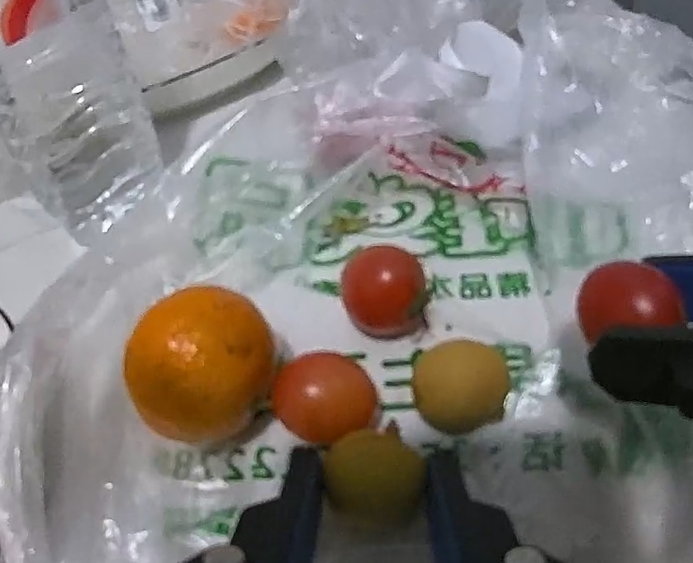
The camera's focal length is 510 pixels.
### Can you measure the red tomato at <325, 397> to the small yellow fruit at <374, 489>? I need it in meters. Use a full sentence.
The estimated distance from the small yellow fruit at <374, 489> to the red tomato at <325, 397> is 0.028 meters.

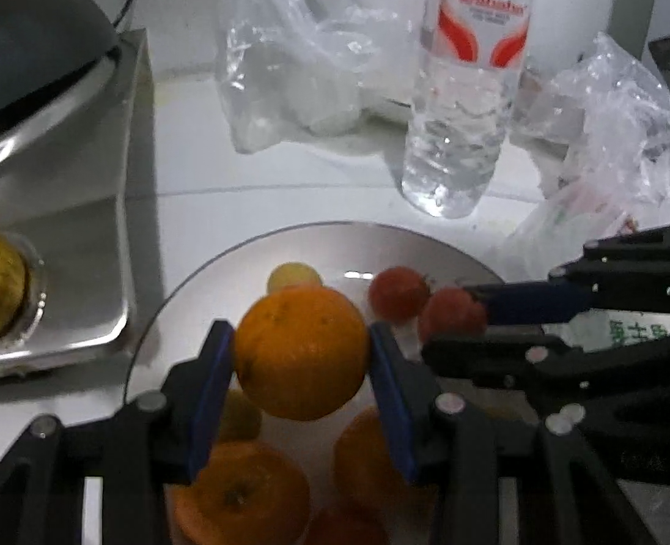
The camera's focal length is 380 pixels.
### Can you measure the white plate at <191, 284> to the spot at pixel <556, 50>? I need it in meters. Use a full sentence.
The estimated distance from the spot at pixel <556, 50> to the white plate at <191, 284> is 0.843 meters.

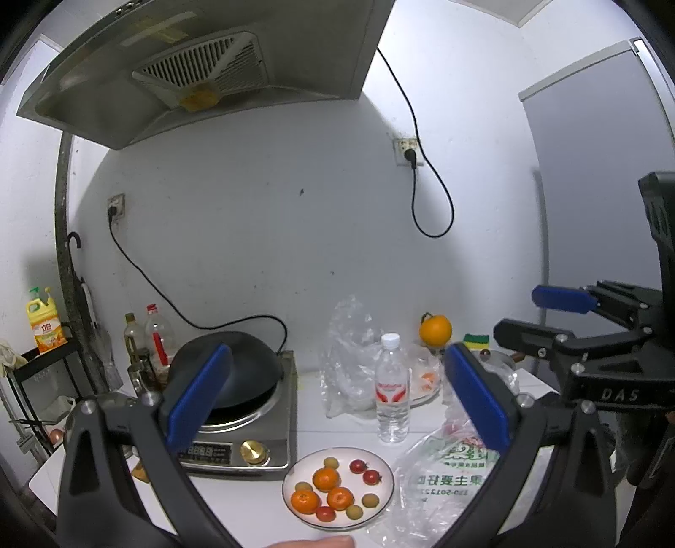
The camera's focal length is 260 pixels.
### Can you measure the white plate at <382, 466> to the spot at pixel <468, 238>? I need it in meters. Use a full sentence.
The estimated distance from the spot at pixel <468, 238> to the white plate at <382, 466> is 0.703 meters.

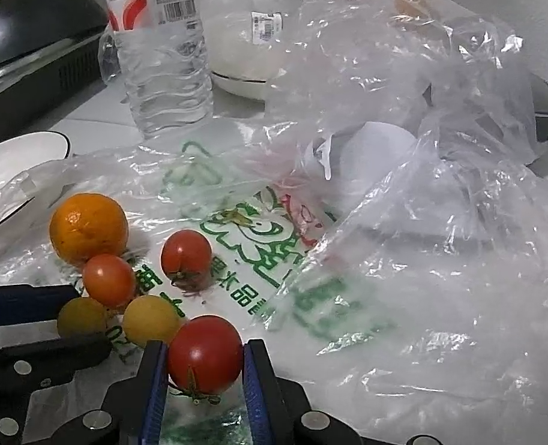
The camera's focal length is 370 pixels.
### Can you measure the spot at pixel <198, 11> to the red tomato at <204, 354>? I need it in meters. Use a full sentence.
The estimated distance from the red tomato at <204, 354> to the spot at pixel <198, 11> is 0.246 meters.

